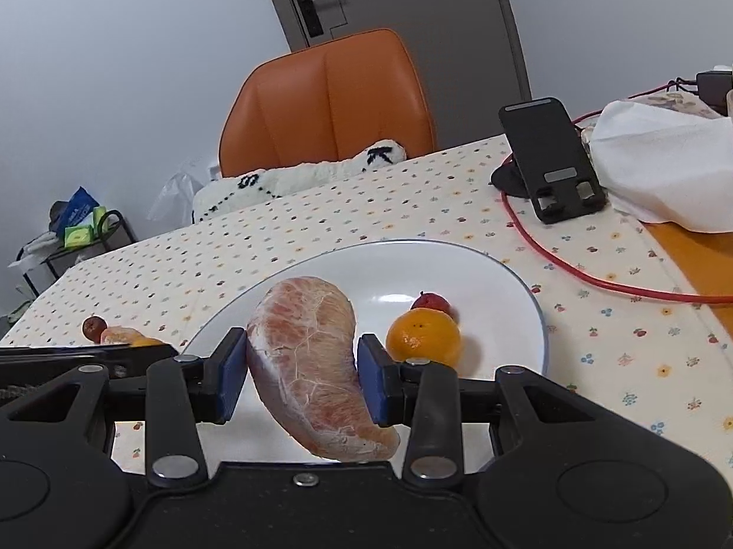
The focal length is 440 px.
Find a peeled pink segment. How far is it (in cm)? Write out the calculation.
Location: (300, 331)
Opposite edges: (259, 396), (353, 363)
Size in the image = √((353 − 259)² + (396 − 363)²) = 100 px
Real size ≈ 2.9 cm
Distance from the camera = focal length × real size / size in the image = 440 × 2.9 / 100 = 12.8 cm
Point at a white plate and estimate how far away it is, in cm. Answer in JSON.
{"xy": [382, 278], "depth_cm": 28.9}
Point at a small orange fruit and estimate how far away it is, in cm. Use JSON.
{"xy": [422, 334], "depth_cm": 21.1}
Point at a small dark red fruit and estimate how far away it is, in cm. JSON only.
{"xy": [94, 325], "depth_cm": 38.8}
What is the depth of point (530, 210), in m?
0.337
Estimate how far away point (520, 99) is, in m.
1.612
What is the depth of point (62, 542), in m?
0.036
